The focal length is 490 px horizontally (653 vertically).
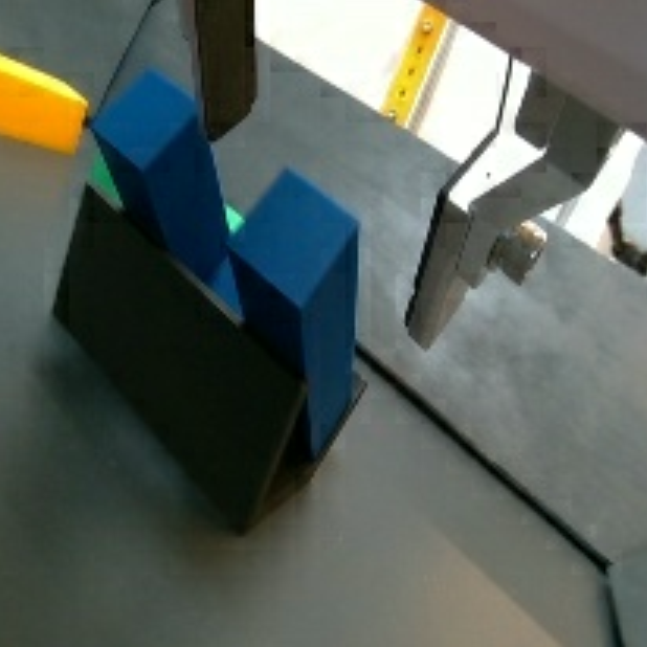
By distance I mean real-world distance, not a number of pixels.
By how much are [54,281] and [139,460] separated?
10.4 centimetres

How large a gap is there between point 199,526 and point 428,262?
10.5cm

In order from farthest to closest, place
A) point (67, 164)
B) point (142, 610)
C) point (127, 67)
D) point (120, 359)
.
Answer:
point (127, 67) → point (67, 164) → point (120, 359) → point (142, 610)

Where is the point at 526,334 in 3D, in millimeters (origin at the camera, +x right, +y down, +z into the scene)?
(163, 6, 410)

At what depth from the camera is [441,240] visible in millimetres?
113

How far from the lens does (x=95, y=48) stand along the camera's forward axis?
515mm

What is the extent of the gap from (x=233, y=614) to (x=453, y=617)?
10.5 centimetres

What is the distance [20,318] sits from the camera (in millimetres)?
197

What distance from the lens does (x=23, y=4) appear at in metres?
0.44

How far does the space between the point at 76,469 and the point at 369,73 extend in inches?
24.28

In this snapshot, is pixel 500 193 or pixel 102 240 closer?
pixel 500 193

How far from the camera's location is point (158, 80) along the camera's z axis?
180mm

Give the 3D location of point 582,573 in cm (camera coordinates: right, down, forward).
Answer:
(15.9, 11.5, 31.8)

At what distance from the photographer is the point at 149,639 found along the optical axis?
0.13 meters

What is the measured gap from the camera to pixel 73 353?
0.655 ft

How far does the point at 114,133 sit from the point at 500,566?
0.797ft

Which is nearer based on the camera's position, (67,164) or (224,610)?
(224,610)

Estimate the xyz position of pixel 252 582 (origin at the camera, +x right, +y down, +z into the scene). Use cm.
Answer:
(-2.4, 6.4, 16.3)

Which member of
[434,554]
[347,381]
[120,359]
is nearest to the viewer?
[120,359]

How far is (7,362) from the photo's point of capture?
173 millimetres

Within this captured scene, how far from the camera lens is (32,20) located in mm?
445
